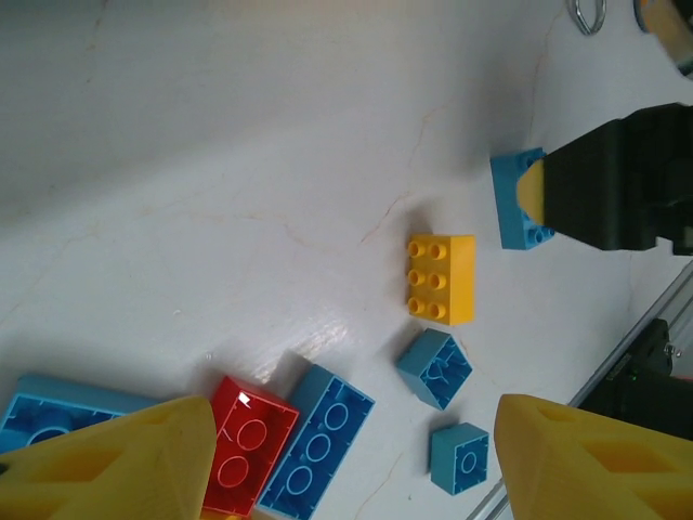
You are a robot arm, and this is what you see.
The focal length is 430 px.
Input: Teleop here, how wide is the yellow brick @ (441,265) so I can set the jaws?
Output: 36 mm
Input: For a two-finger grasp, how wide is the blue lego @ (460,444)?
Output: 36 mm
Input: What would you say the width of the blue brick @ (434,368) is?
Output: 37 mm
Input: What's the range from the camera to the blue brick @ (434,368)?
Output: 250 mm
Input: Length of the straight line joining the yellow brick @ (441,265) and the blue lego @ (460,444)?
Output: 111 mm
